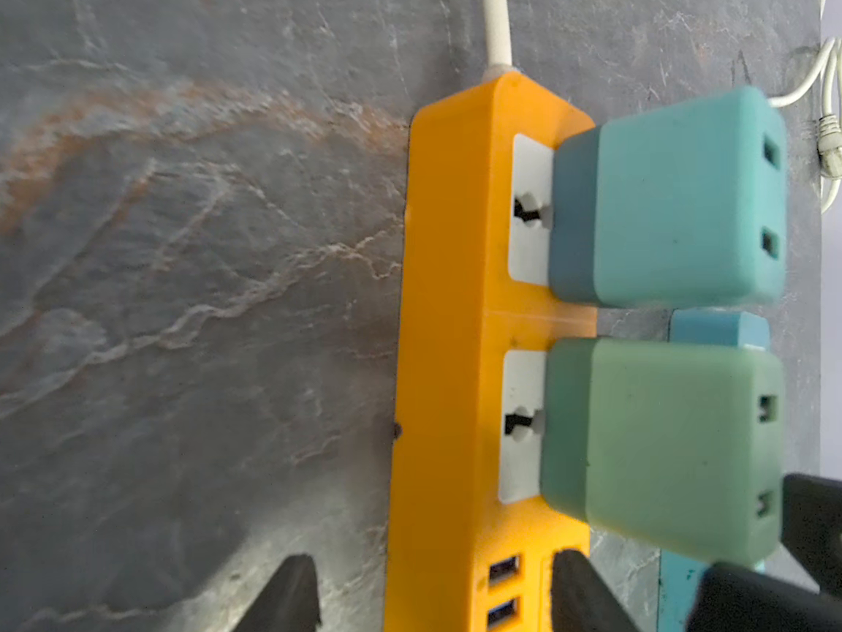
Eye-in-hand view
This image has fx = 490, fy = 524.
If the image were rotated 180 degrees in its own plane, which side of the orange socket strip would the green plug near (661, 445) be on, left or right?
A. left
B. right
A
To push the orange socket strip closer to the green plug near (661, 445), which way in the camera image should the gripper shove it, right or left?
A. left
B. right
B
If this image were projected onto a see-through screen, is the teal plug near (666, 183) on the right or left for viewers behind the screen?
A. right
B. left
B
